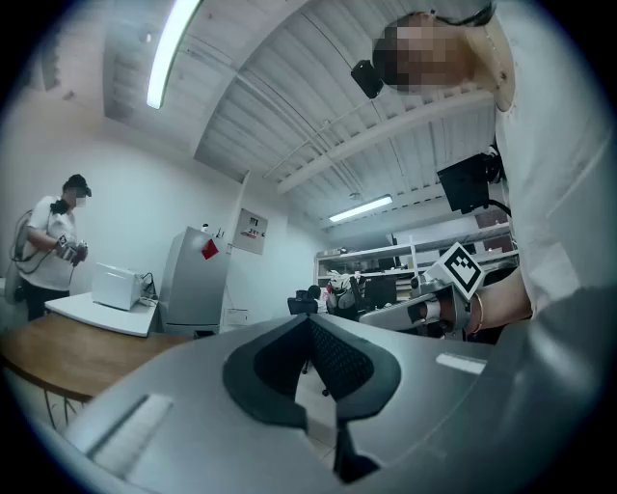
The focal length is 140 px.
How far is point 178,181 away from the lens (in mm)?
1486

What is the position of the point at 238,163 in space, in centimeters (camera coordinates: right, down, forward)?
(-114.8, -133.6, 206.7)

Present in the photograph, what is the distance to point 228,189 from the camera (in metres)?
2.053

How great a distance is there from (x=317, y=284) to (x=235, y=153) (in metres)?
2.916

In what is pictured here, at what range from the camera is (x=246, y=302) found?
5.810 feet

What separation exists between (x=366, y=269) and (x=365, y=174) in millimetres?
1762

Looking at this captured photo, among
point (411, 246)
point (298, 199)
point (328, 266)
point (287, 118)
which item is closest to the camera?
point (287, 118)

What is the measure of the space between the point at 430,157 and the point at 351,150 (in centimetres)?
129.6

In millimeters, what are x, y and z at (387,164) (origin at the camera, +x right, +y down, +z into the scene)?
(1206, -1246, 1923)

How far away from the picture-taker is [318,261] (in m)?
3.302

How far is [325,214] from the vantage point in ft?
11.482

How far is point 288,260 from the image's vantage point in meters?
2.743

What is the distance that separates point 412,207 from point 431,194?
520mm

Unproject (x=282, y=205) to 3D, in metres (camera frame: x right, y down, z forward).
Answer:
(-0.480, -0.726, 2.624)

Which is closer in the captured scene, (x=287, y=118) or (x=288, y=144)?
(x=287, y=118)

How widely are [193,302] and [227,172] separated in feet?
6.670

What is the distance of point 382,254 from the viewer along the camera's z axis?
8.747 feet

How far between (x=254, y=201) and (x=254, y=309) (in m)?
1.606

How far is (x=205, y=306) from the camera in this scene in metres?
1.119

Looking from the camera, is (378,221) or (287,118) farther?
(378,221)

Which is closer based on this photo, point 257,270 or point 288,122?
point 288,122

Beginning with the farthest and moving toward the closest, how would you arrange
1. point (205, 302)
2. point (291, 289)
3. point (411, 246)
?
point (291, 289)
point (411, 246)
point (205, 302)

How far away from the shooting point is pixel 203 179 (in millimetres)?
1764
